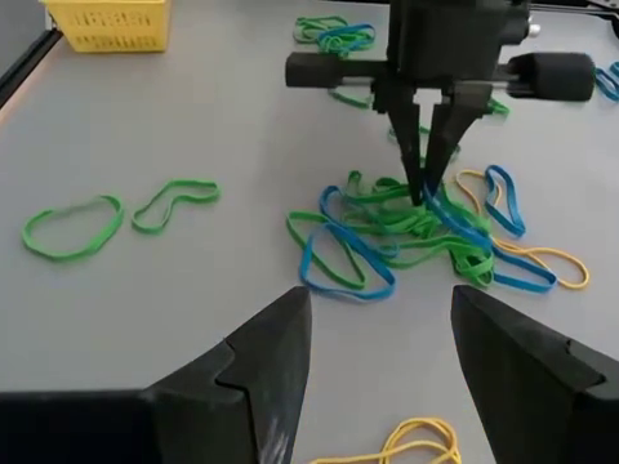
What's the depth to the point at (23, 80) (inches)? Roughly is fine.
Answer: Its depth is about 17 in.
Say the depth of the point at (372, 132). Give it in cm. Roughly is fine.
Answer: The point at (372, 132) sits about 39 cm away.
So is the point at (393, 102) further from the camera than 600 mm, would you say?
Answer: no
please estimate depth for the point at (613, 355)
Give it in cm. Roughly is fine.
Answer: About 24 cm from the camera.
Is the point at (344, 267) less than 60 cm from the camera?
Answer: yes
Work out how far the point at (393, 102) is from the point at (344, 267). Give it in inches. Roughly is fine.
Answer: 4 in
